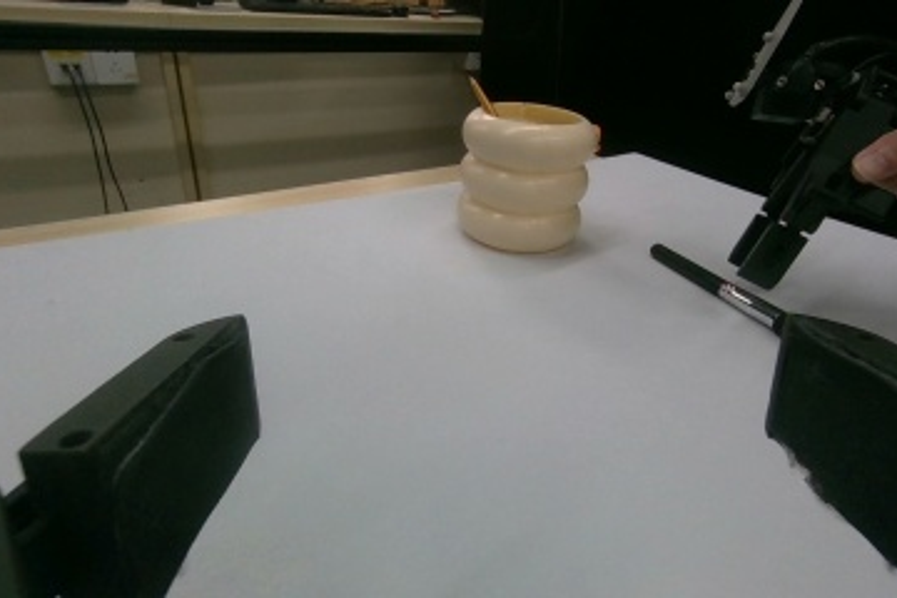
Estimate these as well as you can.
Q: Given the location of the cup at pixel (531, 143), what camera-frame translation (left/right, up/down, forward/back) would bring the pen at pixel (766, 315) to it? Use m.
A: left by 0.152; up by 0.120; forward by 0.023
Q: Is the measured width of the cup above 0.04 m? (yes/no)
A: Yes
